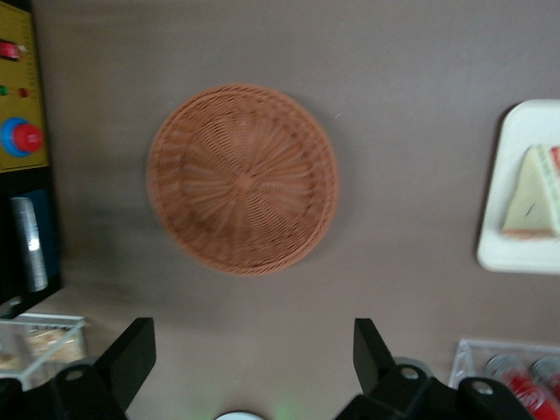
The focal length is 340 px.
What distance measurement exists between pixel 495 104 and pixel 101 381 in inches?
22.57

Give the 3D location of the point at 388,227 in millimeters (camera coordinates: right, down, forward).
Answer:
(174, 21, 560)

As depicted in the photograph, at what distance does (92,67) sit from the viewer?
532 mm

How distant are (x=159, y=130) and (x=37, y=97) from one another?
0.697ft

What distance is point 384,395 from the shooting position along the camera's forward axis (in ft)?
0.31

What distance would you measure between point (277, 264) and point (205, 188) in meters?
0.17

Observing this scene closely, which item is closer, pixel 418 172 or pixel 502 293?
pixel 418 172

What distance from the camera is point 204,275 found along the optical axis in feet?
2.03

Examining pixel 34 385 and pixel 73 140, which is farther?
pixel 34 385

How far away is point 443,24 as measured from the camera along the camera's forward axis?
46.9 cm

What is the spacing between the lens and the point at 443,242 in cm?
55.9

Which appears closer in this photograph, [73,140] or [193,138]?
[193,138]

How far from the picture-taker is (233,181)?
555 mm

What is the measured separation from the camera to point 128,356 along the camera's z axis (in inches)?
4.81

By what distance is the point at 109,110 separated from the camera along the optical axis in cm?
54.8

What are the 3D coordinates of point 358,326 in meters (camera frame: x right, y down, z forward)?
(0.031, 0.046, 0.139)

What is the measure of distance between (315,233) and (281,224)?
7.1 cm
